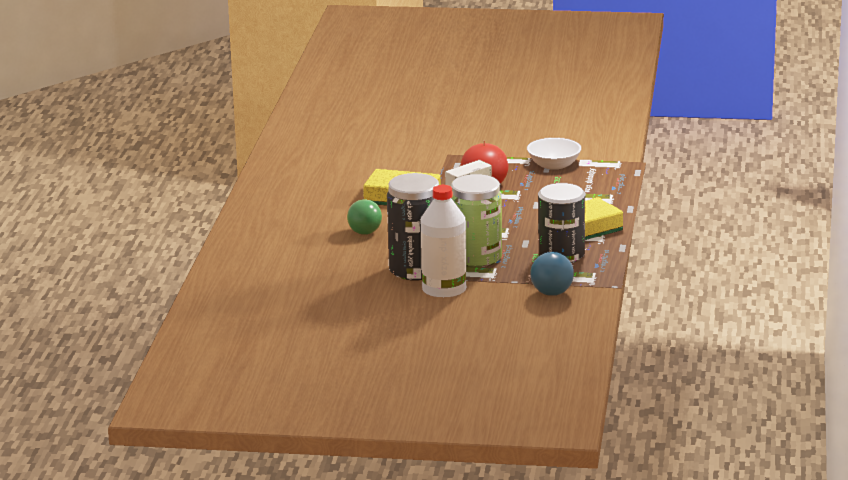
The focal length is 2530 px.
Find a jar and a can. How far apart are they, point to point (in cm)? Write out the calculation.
Jar: at (407, 222), depth ≈ 390.3 cm
Can: at (562, 221), depth ≈ 395.8 cm
Offset in the image plane ≈ 24.2 cm
Depth offset = 395.8 - 390.3 = 5.5 cm
Total distance = √(offset in the image plane² + depth offset²) = √(24.2² + 5.5²) = 24.8 cm
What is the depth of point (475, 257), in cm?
397.3
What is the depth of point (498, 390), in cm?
360.8
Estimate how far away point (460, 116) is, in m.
4.583
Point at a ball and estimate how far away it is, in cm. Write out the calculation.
Pixel: (552, 273)
Edge pixels: (537, 289), (566, 259)
Span in pixels = √((566 - 537)² + (289 - 259)²) = 42 px
Physical span ≈ 6.4 cm
Distance = focal length × physical span / span in pixels = 2530 × 6.4 / 42 = 385.5 cm
